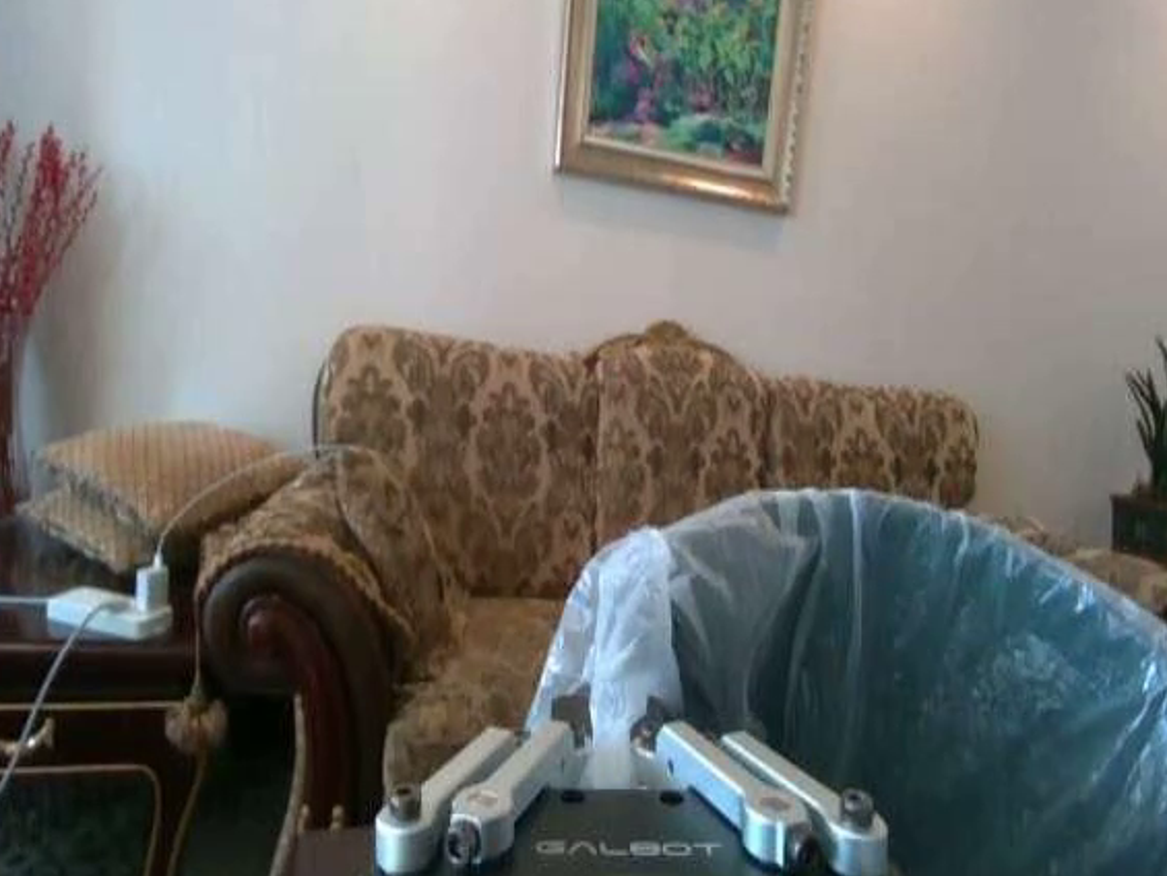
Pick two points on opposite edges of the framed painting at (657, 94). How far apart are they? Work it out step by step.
True span ≈ 79.5 cm
Edge pixels: (560, 90), (804, 101)
Span in the image = √((804 − 560)² + (101 − 90)²) = 244 px
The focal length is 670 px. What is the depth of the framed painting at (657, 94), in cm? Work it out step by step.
Depth = focal length × true span ÷ span in the image = 670 × 79.5 ÷ 244 = 218.3 cm
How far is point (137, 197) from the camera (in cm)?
178.7
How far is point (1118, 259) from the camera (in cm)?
251.0
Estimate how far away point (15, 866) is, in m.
1.395
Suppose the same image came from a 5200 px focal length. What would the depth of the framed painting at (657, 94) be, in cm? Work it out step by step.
Depth = focal length × true span ÷ span in the image = 5200 × 79.5 ÷ 244 = 1694.3 cm
